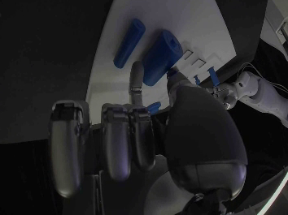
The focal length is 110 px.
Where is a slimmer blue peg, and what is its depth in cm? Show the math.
Location: (128, 42)
Opposite edges: (116, 66), (141, 21)
Apparent size = sqrt((141 - 116)^2 + (66 - 21)^2) = 51 px
Actual size ≈ 4.7 cm
Distance from the camera = focal length * actual size / apparent size = 110 * 4.7 / 51 = 10.1 cm
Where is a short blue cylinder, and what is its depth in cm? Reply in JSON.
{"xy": [160, 58], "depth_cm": 11.5}
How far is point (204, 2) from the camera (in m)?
0.098
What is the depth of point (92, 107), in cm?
19.3
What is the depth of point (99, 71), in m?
0.128
